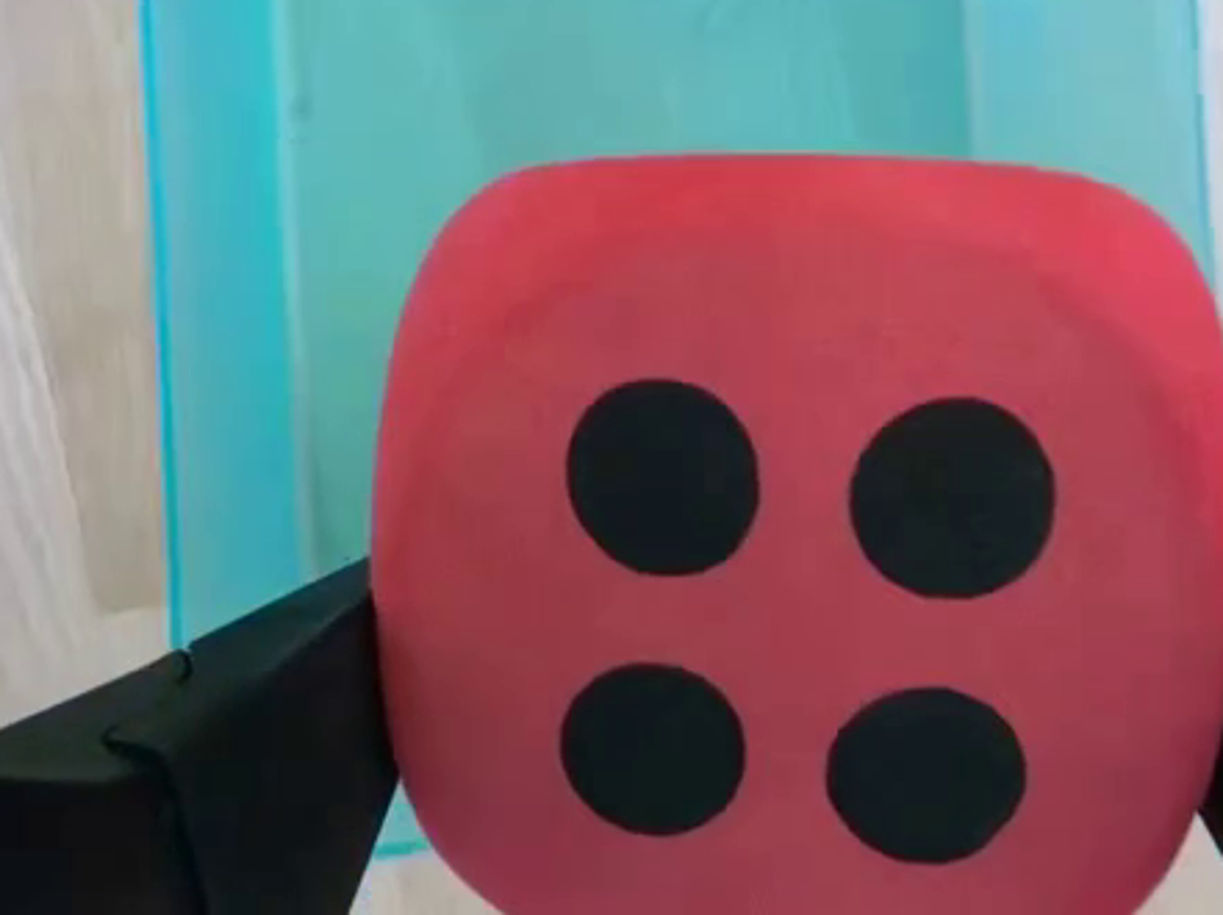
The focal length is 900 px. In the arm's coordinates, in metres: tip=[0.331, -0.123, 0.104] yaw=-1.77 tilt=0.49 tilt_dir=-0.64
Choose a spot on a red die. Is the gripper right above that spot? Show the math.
Red die: pixel (808, 486)
Where the gripper would land: (774, 576)
Error right in the image ~ -0.010 m, after correcting for the viewing angle (in raw pixels, the point is right of the landing spot)
Error up in the image ~ 0.010 m
Image right, in the arm's axes = (cos(yaw), sin(yaw)) = (cos(-1.77), sin(-1.77)) = (-0.198, -0.980)
Image up, in the arm's axes = (-sin(yaw), cos(yaw)) = (0.980, -0.198)
Move = error right * image right + error up * image up = -0.010 * (-0.198, -0.980) + 0.010 * (0.980, -0.198) = (0.012, 0.008) m
Target = tip + move = (0.331, -0.123) + (0.012, 0.008) = (0.343, -0.115) m
Distance to move = sqrt(0.012**2 + 0.008**2) = 0.014 m
Lined up (within 0.02 m)? 0.014 < 0.02, so yes
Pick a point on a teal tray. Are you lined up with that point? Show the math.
Teal tray: pixel (395, 56)
Where the gripper would land: (774, 576)
Error right in the image ~ -0.056 m
Error up in the image ~ 0.108 m
Image right, in the arm's axes = (cos(yaw), sin(yaw)) = (cos(-1.77), sin(-1.77)) = (-0.198, -0.980)
Image up, in the arm's axes = (-sin(yaw), cos(yaw)) = (0.980, -0.198)
Move = error right * image right + error up * image up = -0.056 * (-0.198, -0.980) + 0.108 * (0.980, -0.198) = (0.117, 0.033) m
Target = tip + move = (0.331, -0.123) + (0.117, 0.033) = (0.448, -0.090) m
Distance to move = sqrt(0.117**2 + 0.033**2) = 0.122 m
Lined up (within 0.02 m)? 0.122 >= 0.02, so no
